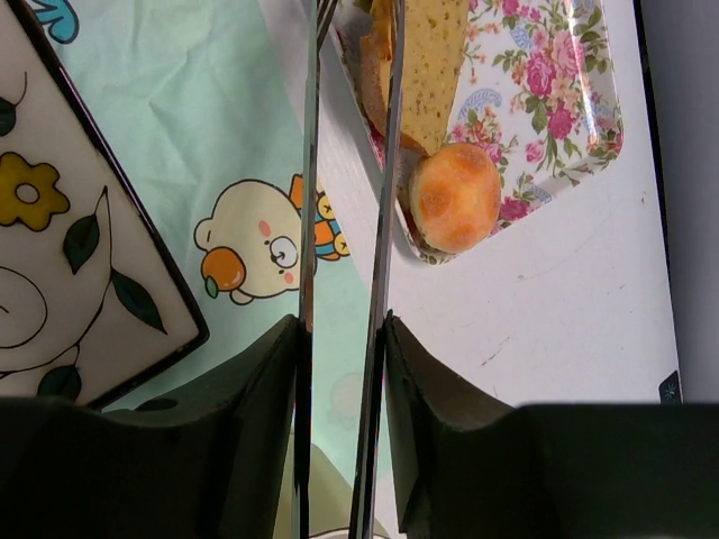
Judged by distance to the camera, the square flowered plate at pixel (101, 311) versus the floral tray at pixel (535, 98) is closer.
The way the bread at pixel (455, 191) must go, vertically in the frame, to land at the floral tray at pixel (535, 98) is up.
Horizontally in the image, the square flowered plate at pixel (101, 311) is, relative to the floral tray at pixel (535, 98), to the left.
